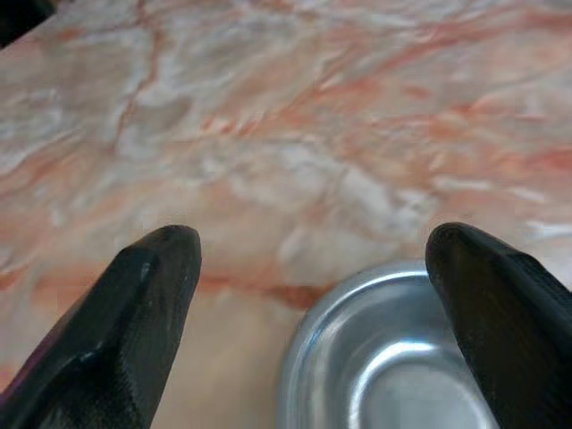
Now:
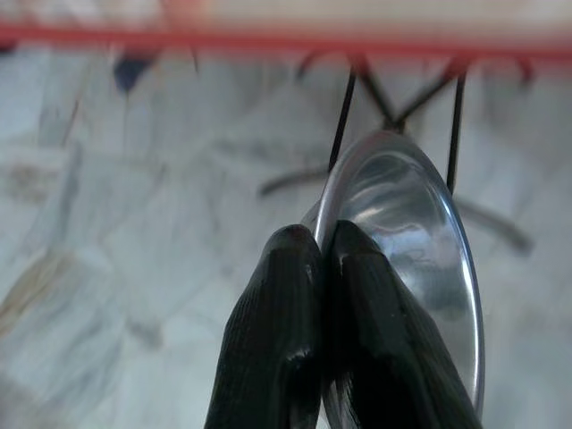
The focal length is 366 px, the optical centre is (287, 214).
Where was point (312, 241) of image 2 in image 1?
on the gripper
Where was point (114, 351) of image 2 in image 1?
out of view
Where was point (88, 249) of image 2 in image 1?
out of view
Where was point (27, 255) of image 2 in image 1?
out of view
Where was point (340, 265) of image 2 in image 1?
on the gripper
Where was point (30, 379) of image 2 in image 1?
out of view
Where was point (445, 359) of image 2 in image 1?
on the gripper
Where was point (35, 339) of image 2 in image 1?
out of view
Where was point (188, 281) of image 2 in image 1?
out of view
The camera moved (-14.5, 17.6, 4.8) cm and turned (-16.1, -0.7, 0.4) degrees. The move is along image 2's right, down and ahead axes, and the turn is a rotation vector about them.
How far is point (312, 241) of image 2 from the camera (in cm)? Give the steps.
Match in image 1: it moves with the camera, so can't triangulate
Depth ≈ 8.1 cm
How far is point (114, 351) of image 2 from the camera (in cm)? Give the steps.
Match in image 1: out of view, so can't triangulate
Depth ≈ 89.9 cm
